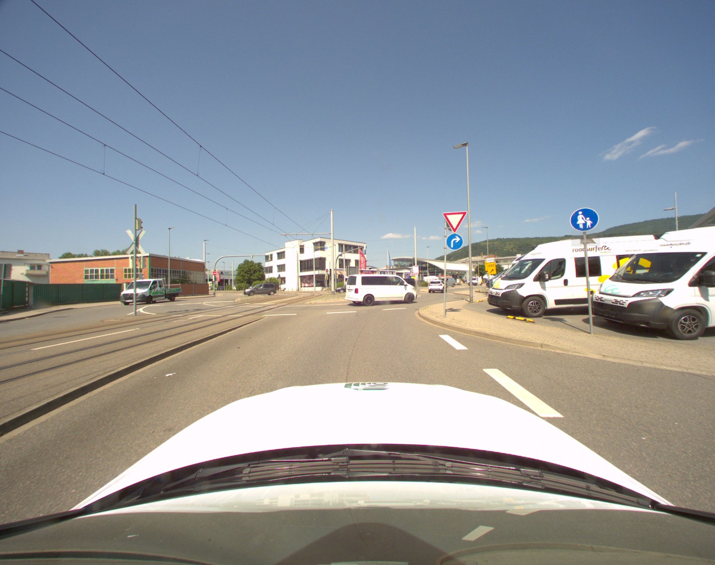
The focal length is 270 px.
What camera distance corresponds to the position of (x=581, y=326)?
25.3 ft

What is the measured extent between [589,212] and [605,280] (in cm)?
238

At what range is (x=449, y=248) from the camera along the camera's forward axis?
9.69 m

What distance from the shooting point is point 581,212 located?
6.92 metres

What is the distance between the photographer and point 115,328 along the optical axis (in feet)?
31.2

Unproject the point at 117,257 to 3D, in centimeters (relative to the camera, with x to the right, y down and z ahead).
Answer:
(-3175, -303, 3464)

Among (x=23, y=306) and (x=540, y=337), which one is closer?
(x=540, y=337)

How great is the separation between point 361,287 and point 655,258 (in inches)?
478

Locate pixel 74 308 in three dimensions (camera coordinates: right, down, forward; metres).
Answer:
(-23.76, 2.22, 22.06)

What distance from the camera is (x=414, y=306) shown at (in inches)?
634

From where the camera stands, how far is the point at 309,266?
64.2 m

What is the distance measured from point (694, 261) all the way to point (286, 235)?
100ft

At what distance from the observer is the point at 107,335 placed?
309 inches

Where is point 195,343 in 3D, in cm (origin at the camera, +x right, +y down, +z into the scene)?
(-430, 160, 690)

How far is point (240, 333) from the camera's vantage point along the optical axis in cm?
838

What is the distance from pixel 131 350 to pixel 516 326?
9851 millimetres

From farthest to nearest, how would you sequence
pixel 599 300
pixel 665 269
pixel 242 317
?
pixel 242 317, pixel 665 269, pixel 599 300

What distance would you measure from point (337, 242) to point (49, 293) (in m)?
44.9

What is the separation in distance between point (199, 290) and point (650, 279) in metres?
48.8

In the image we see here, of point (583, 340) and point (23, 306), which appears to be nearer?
point (583, 340)

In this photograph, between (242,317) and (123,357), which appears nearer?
(123,357)

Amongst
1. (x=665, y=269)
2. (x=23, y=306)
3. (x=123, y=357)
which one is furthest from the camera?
(x=23, y=306)

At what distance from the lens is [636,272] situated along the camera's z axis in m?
7.18
